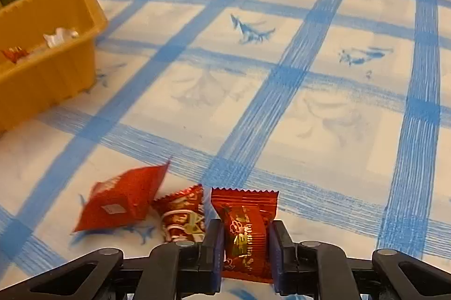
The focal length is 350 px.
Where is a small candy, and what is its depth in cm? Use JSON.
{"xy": [180, 210], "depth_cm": 19.1}
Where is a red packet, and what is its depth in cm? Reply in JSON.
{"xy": [118, 202], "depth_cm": 18.6}
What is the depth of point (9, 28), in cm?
35.4
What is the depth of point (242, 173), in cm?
22.5
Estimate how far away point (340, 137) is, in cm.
23.8
